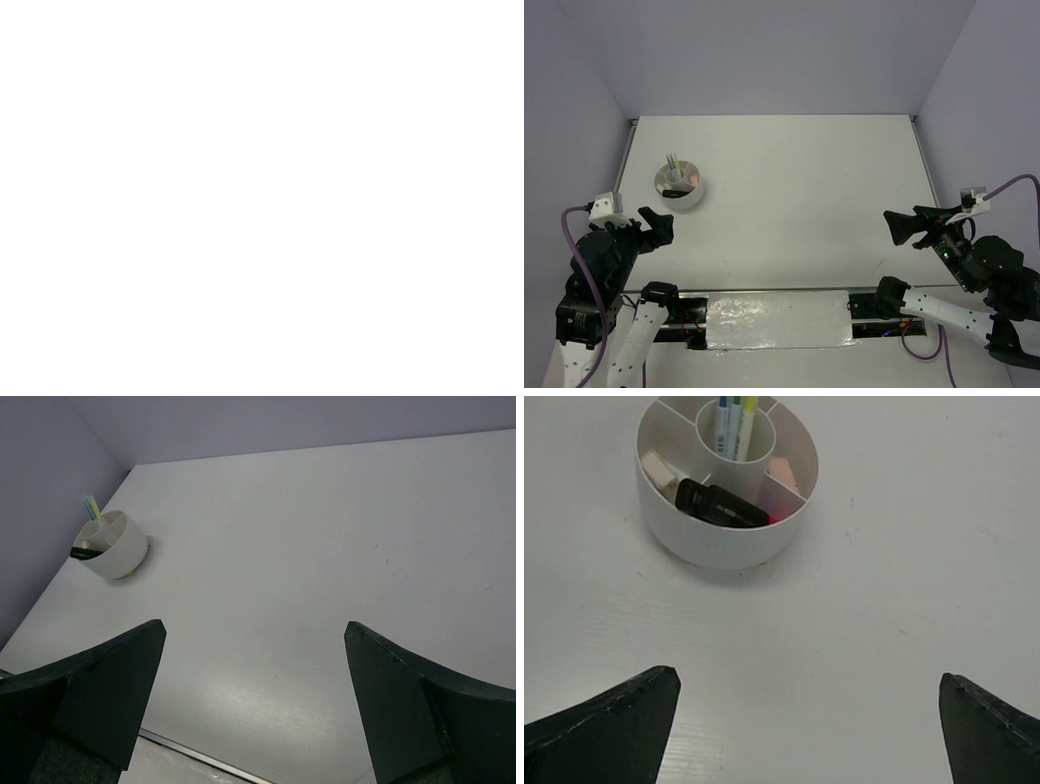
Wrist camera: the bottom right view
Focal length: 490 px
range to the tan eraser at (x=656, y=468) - 39.3 centimetres
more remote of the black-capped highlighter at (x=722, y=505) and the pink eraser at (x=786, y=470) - the pink eraser
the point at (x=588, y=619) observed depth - 41.7 centimetres
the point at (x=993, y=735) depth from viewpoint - 9.5 centimetres
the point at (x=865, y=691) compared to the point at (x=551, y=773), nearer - the point at (x=551, y=773)
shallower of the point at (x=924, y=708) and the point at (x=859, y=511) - the point at (x=924, y=708)
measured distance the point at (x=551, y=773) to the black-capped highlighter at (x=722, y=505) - 29.4 centimetres
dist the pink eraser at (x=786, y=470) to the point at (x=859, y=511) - 12.1 centimetres
